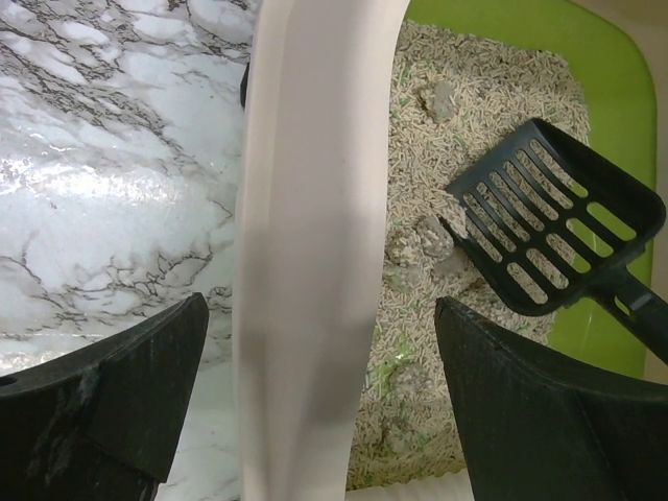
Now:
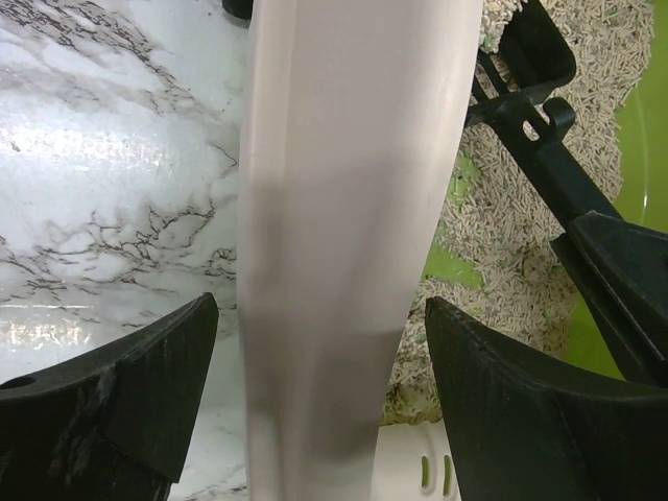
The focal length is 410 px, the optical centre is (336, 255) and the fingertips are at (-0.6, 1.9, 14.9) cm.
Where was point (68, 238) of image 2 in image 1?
[91, 278]
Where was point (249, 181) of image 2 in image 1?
[242, 227]
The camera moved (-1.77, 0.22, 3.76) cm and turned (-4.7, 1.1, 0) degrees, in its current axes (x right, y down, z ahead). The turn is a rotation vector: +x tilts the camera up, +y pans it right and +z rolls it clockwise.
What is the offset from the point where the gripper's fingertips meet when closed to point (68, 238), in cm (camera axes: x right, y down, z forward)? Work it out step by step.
Same point in image 1: (91, 278)
Lens distortion: small
Corrected for the turn = (91, 278) rotated by (4.7, -1.1, 0) degrees = (81, 244)
Parallax in x = 81 - 68 = 13 px
Pixels from centre = 81 - 336 = -255 px
Depth = (focal length * move right - pixels from centre * move ahead) / parallax = (410 * (-1.77) - (-255) * 3.76) / 13 = (-725.7 - (-958.8)) / 13 = 233.1 / 13 = 17.9 cm
Right of the camera ≈ -11.9 cm
Down from the camera ≈ -0.8 cm
Offset = (right, down, depth) - fingertips = (-11.9, -0.8, 17.9) - (-0.6, 1.9, 14.9) = (-11.3, -2.7, 3.0) cm
Is that point where the fingertips would close? no
